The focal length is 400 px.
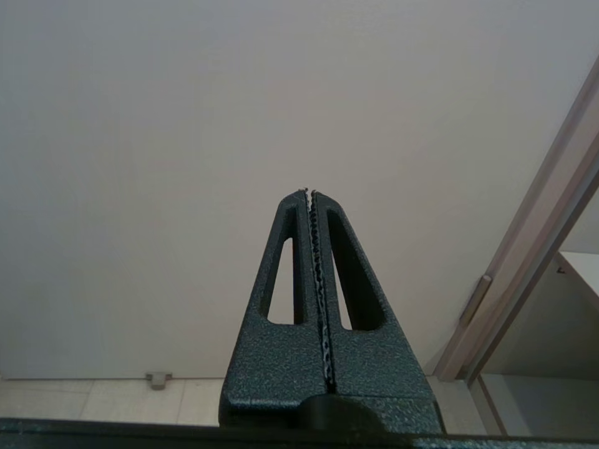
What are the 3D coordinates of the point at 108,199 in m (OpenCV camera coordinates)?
(-0.280, -0.037, 0.570)

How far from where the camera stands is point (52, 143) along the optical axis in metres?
0.51

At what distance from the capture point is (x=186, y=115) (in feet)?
1.66

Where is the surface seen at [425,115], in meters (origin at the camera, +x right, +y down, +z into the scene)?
(0.161, -0.142, 0.534)

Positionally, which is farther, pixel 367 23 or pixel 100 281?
pixel 100 281

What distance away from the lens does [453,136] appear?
55.6cm

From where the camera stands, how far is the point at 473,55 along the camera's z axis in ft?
1.62

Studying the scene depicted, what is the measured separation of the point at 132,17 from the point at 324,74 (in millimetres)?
229

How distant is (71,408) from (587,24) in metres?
1.04

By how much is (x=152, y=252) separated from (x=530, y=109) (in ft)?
1.89

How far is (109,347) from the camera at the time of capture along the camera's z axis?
2.529 ft

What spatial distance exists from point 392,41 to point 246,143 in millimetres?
217

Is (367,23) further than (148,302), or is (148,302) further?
(148,302)

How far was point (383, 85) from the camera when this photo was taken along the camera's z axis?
505 mm

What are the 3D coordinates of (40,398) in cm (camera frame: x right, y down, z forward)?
(-53.8, 36.1, 78.9)

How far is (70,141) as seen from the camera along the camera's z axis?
51.4 centimetres

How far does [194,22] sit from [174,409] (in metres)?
0.71

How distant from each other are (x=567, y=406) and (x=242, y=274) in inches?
27.89

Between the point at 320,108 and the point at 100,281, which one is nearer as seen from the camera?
the point at 320,108

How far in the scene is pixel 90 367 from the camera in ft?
2.63

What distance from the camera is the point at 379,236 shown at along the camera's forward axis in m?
0.65
